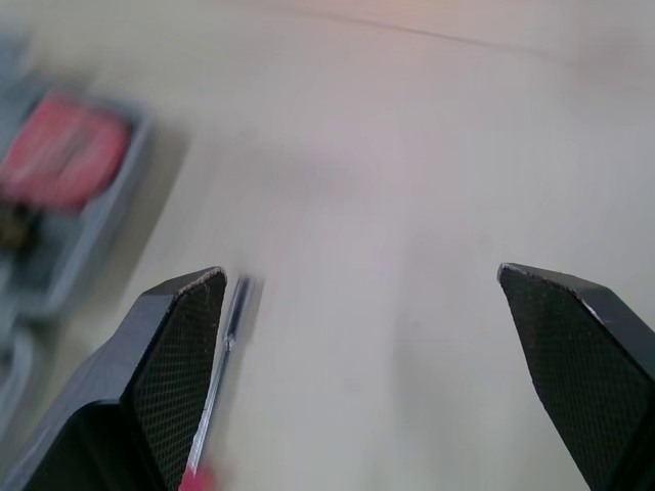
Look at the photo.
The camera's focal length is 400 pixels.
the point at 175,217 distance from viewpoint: 21cm
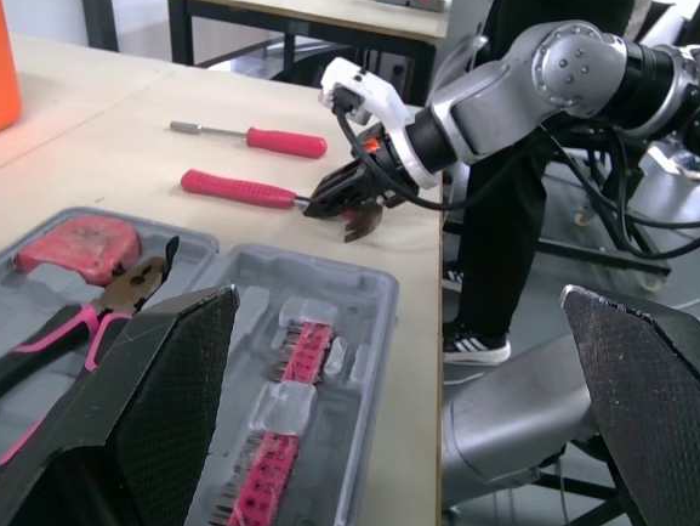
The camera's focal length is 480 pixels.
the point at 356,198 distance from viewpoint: 39cm
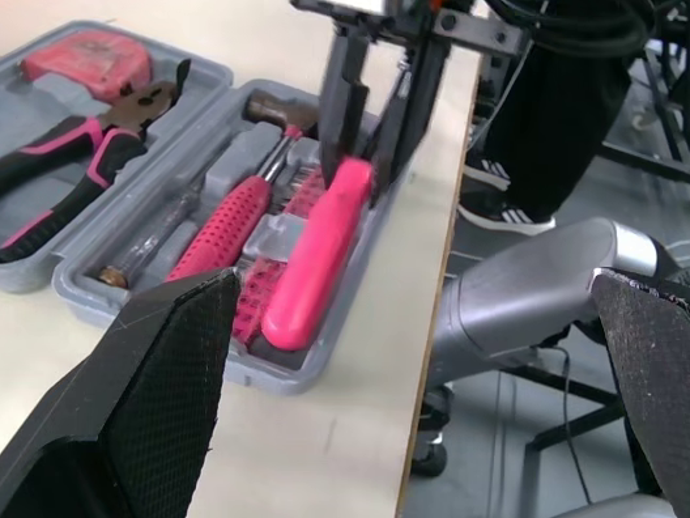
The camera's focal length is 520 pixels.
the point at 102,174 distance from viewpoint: 26cm
